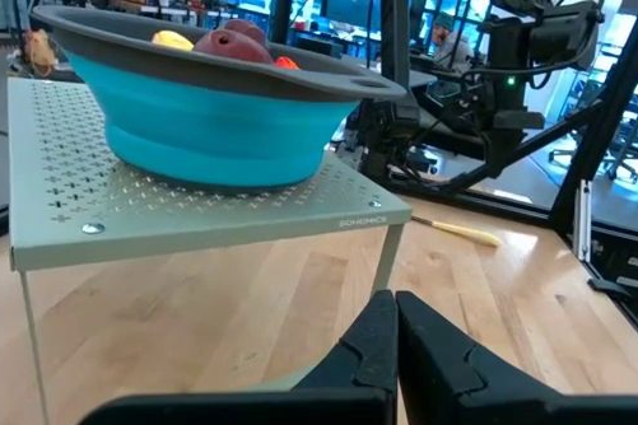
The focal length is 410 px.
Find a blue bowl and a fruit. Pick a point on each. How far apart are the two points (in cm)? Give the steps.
Blue bowl: at (220, 121), depth ≈ 20.5 cm
Fruit: at (227, 43), depth ≈ 19.6 cm
Offset across the image ≈ 3.5 cm
Depth offset = 20.5 − 19.6 = 0.9 cm
Total distance = √(offset across the image² + depth offset²) = √(3.5² + 0.9²) = 3.6 cm
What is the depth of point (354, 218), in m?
0.271
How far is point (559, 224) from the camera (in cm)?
78.0
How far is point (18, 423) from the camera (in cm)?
25.5
